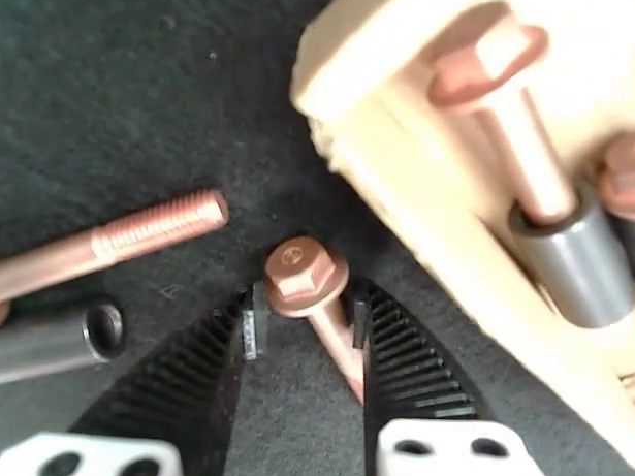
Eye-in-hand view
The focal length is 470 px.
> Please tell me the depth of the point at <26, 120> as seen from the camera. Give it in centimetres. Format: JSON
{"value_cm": 11.2}
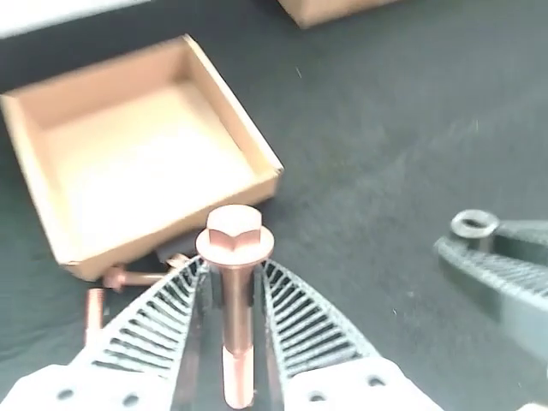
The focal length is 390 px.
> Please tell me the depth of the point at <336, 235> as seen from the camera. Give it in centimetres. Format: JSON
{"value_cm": 32.2}
